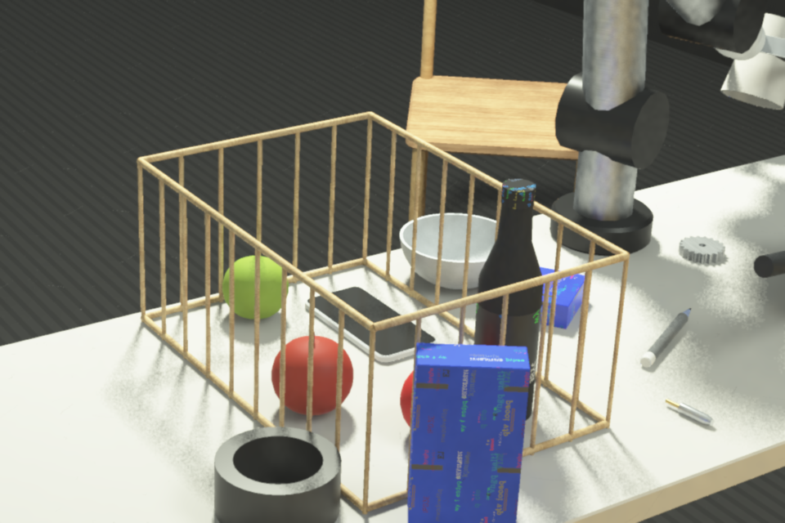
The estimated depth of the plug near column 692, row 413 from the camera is five feet.
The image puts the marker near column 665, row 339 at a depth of six feet.
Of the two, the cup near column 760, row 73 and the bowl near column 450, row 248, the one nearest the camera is the bowl.
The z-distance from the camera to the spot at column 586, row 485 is five feet.
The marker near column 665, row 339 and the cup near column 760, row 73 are two feet apart.
